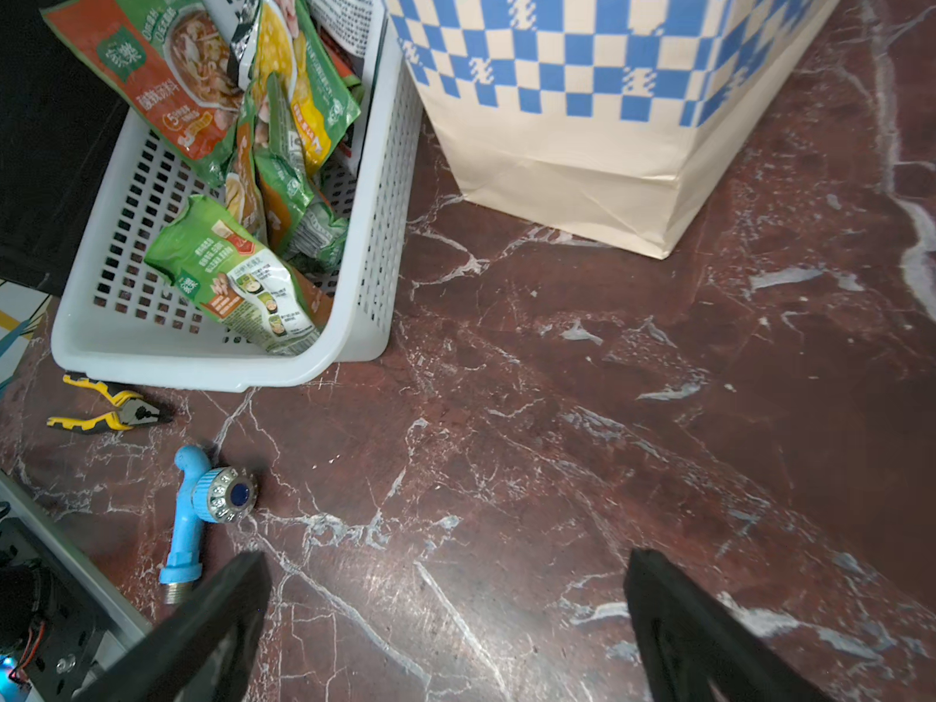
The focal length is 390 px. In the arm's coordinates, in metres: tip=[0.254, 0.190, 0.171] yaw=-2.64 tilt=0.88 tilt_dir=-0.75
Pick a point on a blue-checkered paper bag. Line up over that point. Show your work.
Blue-checkered paper bag: pixel (596, 106)
Spot straight below the gripper: (540, 529)
Offset right in the image ≈ 0.053 m
Offset up in the image ≈ 0.165 m
Image right, in the arm's axes = (cos(yaw), sin(yaw)) = (cos(-2.64), sin(-2.64)) = (-0.877, -0.481)
Image up, in the arm's axes = (-sin(yaw), cos(yaw)) = (0.481, -0.877)
Move = offset right × image right + offset up × image up = 0.053 × (-0.877, -0.481) + 0.165 × (0.481, -0.877) = (0.033, -0.170) m
New position = tip + move = (0.254, 0.190) + (0.033, -0.170) = (0.287, 0.020) m
Distance to move = √(0.033² + (-0.170)²) = 0.173 m
Lined up before moving (within 0.02 m)? 0.173 ≥ 0.02, so no
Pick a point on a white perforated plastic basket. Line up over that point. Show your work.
White perforated plastic basket: pixel (132, 332)
Spot straight below the gripper: (540, 529)
Offset right in the image ≈ -0.309 m
Offset up in the image ≈ 0.133 m
Image right, in the arm's axes = (cos(yaw), sin(yaw)) = (cos(-2.64), sin(-2.64)) = (-0.877, -0.481)
Image up, in the arm's axes = (-sin(yaw), cos(yaw)) = (0.481, -0.877)
Move = offset right × image right + offset up × image up = -0.309 × (-0.877, -0.481) + 0.133 × (0.481, -0.877) = (0.335, 0.032) m
New position = tip + move = (0.254, 0.190) + (0.335, 0.032) = (0.589, 0.222) m
Distance to move = √(0.335² + 0.032²) = 0.337 m
Lined up before moving (within 0.02 m)? 0.337 ≥ 0.02, so no
